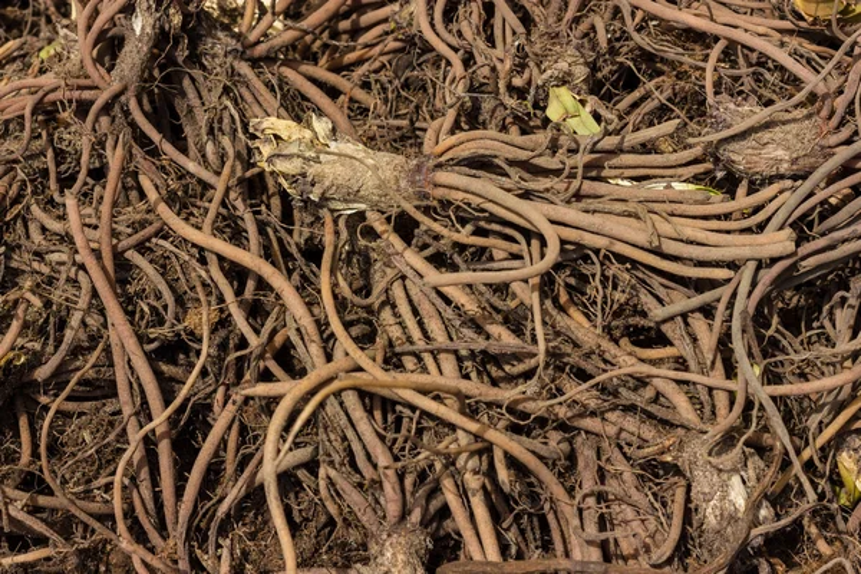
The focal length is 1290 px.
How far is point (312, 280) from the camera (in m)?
0.365
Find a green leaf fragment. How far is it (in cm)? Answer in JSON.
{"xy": [570, 112], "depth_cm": 36.6}
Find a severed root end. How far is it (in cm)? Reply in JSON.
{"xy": [335, 167], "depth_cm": 35.5}
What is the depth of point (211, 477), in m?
0.360
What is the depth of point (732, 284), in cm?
33.8
